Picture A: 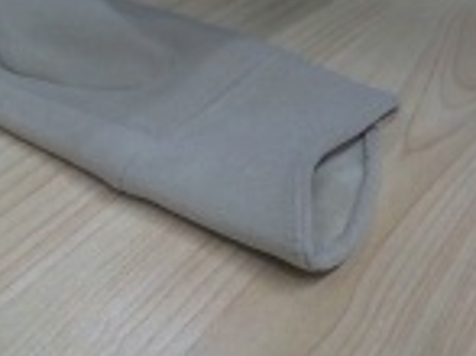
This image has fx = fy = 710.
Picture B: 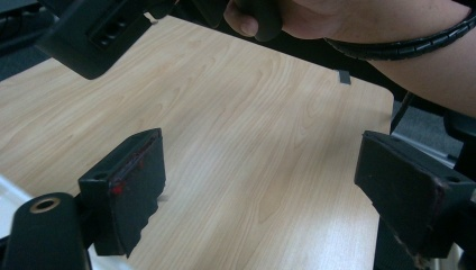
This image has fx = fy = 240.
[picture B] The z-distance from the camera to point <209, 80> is 45.0 centimeters.
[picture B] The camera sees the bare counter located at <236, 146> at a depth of 35.0 centimeters.
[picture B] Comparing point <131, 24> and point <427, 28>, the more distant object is point <427, 28>.
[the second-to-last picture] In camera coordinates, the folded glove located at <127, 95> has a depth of 23.4 centimeters.
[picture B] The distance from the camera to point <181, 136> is 35.5 centimeters.
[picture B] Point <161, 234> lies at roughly 26.1 centimeters from the camera.
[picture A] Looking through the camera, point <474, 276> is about 18.1 centimeters away.
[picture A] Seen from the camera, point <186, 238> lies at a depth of 18.4 centimeters.
